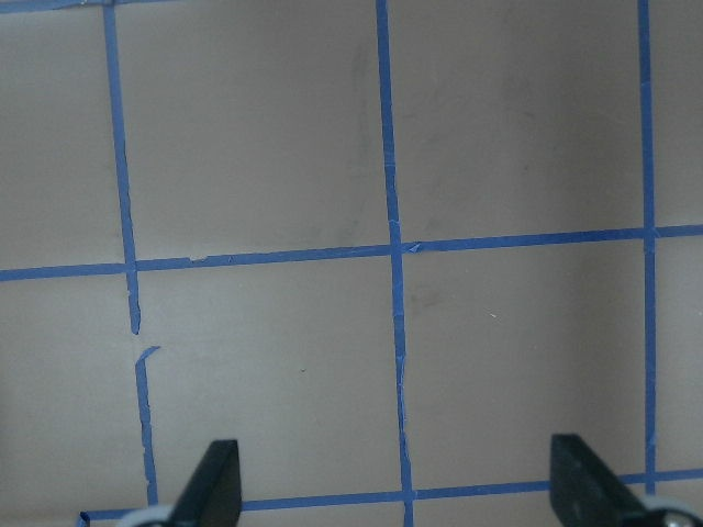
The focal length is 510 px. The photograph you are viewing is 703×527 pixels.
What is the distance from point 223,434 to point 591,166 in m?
0.423

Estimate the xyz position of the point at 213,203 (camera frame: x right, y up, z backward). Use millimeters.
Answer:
(-127, 56, -464)

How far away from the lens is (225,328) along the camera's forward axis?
1.554 ft

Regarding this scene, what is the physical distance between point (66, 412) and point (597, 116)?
562 millimetres

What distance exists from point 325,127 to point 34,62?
0.265m

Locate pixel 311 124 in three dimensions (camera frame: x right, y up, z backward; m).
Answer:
(-0.037, 0.127, -0.459)

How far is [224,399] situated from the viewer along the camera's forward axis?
479mm

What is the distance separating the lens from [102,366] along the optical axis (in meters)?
0.474

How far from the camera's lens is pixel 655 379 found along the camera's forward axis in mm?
484

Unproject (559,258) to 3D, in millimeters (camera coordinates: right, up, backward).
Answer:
(192, 6, -473)

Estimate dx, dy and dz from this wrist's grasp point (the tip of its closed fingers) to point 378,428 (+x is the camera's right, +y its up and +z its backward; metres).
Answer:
(0.012, -0.098, -0.324)

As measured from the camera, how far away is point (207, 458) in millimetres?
133

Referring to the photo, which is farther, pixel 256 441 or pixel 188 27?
pixel 256 441

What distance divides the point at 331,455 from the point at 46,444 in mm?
269

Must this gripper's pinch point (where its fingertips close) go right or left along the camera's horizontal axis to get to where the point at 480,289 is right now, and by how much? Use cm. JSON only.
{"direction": "right", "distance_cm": 10.7}

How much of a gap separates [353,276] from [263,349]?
10.9cm

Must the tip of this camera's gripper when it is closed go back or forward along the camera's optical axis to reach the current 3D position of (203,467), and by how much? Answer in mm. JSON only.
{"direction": "back", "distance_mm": 33}

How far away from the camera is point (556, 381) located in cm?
48.3

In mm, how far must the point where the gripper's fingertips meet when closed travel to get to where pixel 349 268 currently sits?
316

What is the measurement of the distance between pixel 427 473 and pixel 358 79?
37.4 cm

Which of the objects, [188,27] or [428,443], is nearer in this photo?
[188,27]

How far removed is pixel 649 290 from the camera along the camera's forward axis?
47.7 centimetres

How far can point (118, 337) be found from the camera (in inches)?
18.60

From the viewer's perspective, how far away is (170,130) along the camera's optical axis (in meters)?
0.458
